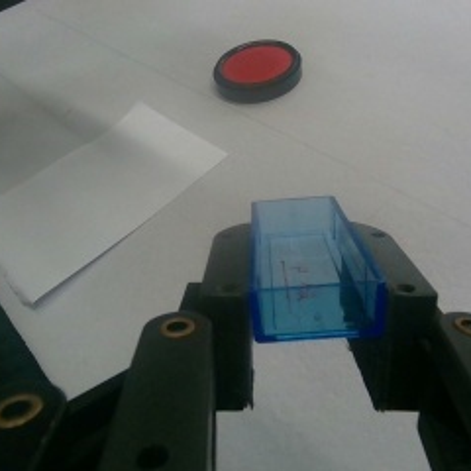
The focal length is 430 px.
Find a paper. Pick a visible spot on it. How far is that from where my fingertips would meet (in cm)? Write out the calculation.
Where the fingertips would meet: at (293, 259), depth ≈ 11.2 cm
Paper: at (95, 197), depth ≈ 28.1 cm
Ahead = object depth − fingertip depth = 28.1 − 11.2 = 16.9 cm
Right of the fingertips ≈ -11.8 cm
Down from the fingertips ≈ -3.1 cm
Distance = √(ahead² + right² + down²) = √(16.9² + (-11.8)² + (-3.1)²) = 20.8 cm
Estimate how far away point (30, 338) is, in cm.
22.0
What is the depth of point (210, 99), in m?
0.330
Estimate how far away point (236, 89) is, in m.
0.314
